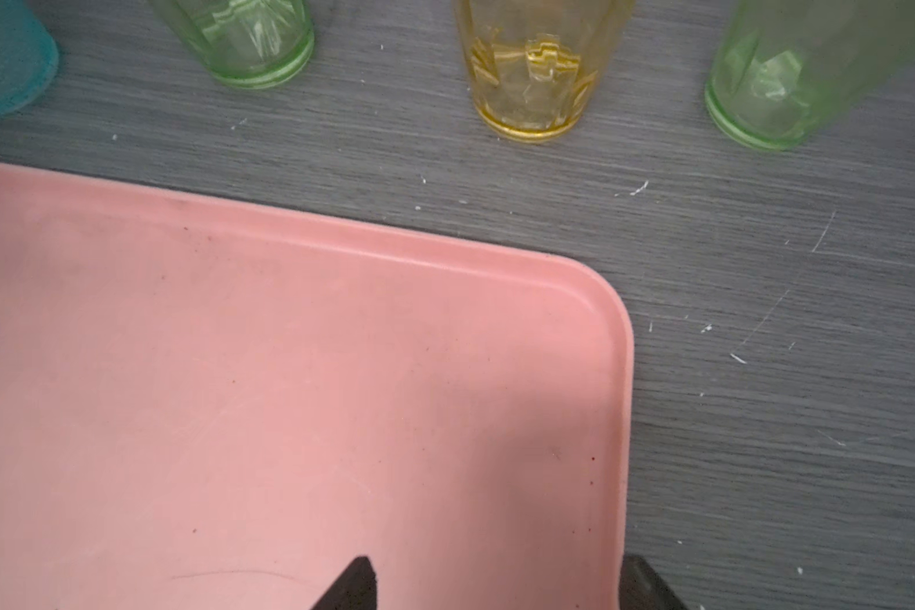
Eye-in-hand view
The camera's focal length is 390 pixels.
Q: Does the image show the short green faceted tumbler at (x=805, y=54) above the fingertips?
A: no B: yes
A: B
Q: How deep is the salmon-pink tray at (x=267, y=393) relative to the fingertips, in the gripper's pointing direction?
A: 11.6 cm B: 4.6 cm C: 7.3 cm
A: C
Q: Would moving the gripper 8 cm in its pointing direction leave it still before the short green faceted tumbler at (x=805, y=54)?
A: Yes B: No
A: A
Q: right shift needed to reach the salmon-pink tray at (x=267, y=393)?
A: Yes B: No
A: B
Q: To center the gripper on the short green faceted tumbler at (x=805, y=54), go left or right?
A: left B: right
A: B
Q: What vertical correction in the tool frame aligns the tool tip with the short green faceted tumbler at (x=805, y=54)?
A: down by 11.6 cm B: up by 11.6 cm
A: B
